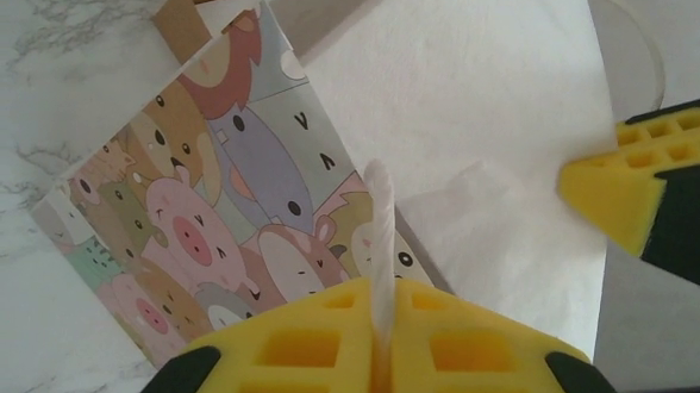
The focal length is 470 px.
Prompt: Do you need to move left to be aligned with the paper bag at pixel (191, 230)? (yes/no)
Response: Yes.

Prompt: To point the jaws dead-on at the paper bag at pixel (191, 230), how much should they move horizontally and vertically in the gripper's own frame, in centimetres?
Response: Left 8.8 centimetres, down 6.0 centimetres.

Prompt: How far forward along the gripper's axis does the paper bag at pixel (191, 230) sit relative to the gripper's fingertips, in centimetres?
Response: 9.7 centimetres.

